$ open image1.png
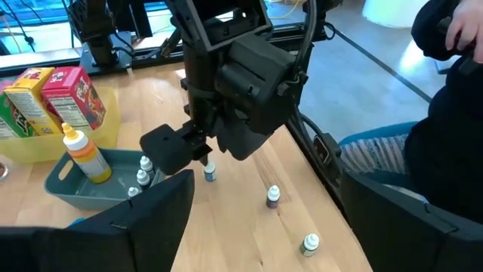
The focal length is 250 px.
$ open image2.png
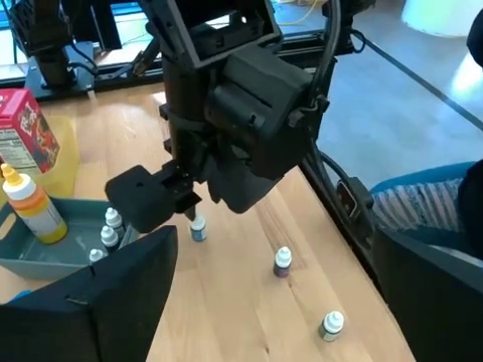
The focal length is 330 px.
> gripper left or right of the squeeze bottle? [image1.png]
right
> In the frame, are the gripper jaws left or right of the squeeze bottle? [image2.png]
right
